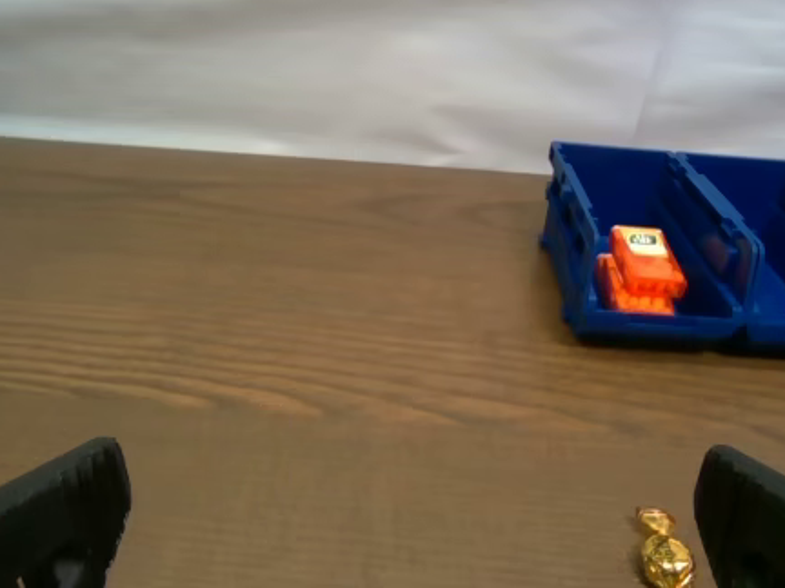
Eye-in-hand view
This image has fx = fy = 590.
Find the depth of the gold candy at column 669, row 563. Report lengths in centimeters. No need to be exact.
25 centimeters or so.

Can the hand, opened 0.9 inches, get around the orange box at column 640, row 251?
No

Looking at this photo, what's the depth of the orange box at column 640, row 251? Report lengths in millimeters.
It's about 403 millimeters away.

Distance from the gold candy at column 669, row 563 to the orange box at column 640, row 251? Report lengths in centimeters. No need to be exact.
Best guess: 21 centimeters.

